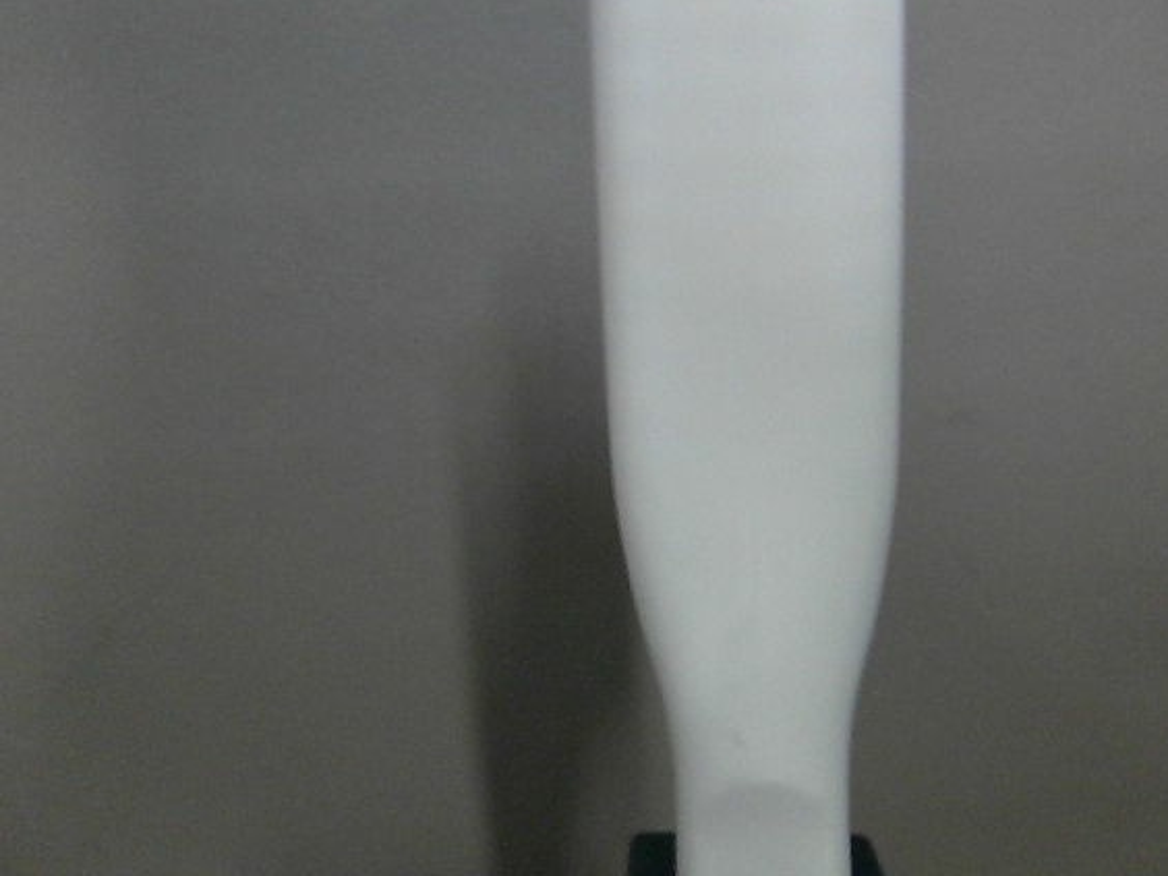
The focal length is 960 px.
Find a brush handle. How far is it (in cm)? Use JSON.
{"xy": [748, 1], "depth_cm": 11.1}
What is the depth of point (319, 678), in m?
0.33
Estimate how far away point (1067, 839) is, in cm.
36.5
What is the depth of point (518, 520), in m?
0.33
